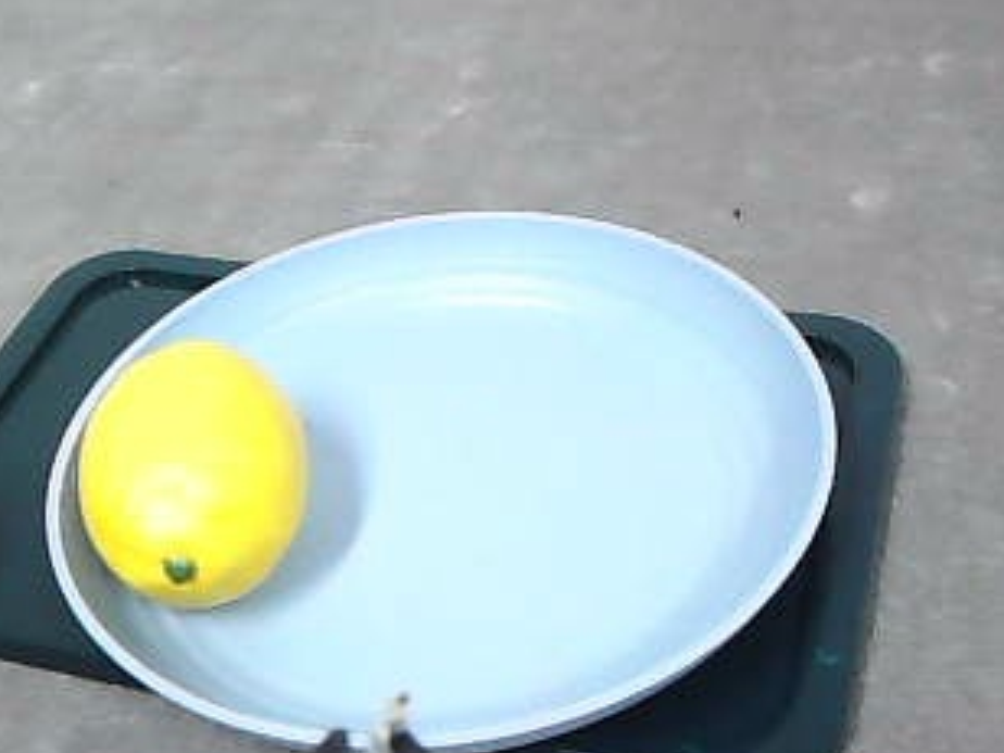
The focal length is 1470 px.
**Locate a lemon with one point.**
<190, 467>

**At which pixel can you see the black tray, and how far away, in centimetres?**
<806, 686>, 33.1 centimetres

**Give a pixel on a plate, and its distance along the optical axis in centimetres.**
<604, 441>, 39.0 centimetres

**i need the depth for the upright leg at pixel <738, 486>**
Not in this picture

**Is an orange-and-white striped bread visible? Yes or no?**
No

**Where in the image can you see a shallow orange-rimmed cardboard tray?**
Not in view

